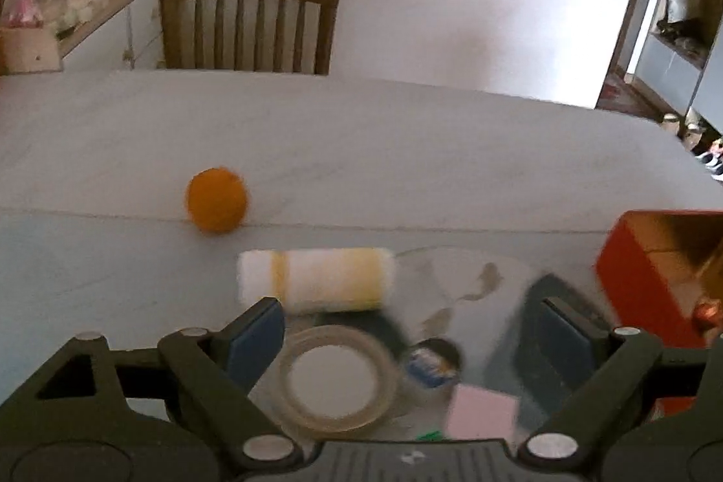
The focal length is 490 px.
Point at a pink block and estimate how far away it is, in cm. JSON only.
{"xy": [476, 412], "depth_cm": 28.1}
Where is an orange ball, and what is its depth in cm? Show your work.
Pixel: (216, 200)
Endpoints: (215, 167), (219, 234)
Size in the image = sqrt((219 - 215)^2 + (234 - 167)^2) = 67 px
True size ≈ 5.4 cm
Depth = focal length * true size / size in the image = 490 * 5.4 / 67 = 39.5 cm
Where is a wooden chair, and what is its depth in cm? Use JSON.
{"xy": [251, 23], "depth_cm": 112.6}
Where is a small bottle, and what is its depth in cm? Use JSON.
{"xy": [429, 360], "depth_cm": 30.4}
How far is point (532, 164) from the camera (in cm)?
54.7
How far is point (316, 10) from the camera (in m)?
1.112
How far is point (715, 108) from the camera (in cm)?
225.3
